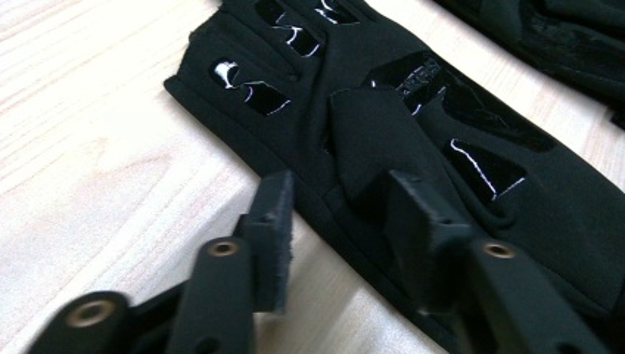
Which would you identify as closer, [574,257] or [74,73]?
[574,257]

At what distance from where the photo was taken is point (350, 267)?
104mm

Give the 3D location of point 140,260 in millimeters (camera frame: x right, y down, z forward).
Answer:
(-55, 27, 103)

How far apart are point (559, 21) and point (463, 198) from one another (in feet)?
0.480

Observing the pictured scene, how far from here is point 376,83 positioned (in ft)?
0.411

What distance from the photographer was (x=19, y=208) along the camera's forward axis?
10.2 cm

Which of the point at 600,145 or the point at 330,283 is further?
the point at 600,145

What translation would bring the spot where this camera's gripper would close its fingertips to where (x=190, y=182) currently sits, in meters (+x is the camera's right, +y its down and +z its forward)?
(-0.053, -0.006, 0.001)

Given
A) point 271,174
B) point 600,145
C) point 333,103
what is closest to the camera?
point 271,174

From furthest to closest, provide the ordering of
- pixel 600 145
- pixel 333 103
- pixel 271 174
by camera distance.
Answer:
pixel 600 145 > pixel 333 103 > pixel 271 174

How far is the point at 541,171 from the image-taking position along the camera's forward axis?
112 mm

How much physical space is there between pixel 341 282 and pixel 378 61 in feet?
0.292

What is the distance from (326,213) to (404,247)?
0.027 meters

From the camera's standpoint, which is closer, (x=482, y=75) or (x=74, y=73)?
(x=74, y=73)

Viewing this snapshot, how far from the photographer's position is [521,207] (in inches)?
4.12

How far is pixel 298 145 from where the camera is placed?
0.349 ft

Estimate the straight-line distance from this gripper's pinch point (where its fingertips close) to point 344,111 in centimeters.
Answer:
3.1

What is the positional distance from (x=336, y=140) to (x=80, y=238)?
8.9cm

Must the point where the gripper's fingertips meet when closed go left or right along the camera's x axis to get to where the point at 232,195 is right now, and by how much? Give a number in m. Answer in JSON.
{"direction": "left", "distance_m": 0.039}

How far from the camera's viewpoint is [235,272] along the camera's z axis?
6.0 centimetres

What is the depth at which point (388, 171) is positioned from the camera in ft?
0.326

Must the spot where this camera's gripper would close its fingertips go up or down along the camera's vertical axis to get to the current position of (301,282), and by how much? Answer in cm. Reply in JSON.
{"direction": "down", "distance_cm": 2.8}

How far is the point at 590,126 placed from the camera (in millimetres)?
156

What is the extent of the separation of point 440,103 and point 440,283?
78 mm

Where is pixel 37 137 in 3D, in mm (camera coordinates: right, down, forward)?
(-97, -14, 111)

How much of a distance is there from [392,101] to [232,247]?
0.084 m

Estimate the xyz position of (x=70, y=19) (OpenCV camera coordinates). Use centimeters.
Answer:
(-10.0, -6.5, 13.1)
